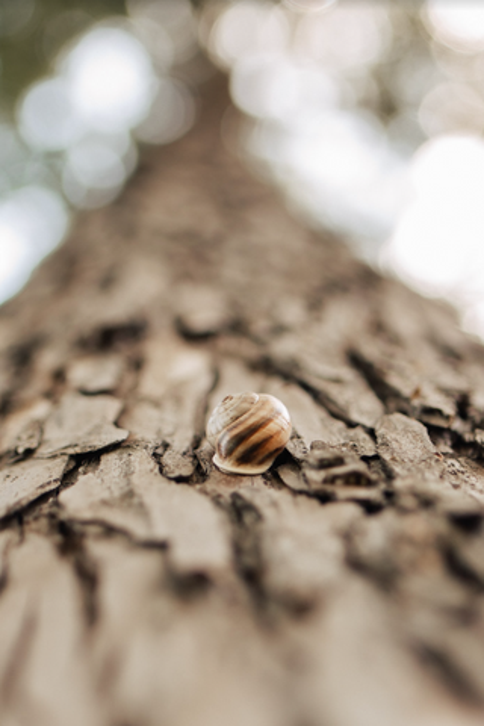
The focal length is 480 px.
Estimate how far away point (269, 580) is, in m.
0.081
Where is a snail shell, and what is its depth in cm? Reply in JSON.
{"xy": [248, 433], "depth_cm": 11.1}
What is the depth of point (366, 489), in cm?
9.7
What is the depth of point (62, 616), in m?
0.083
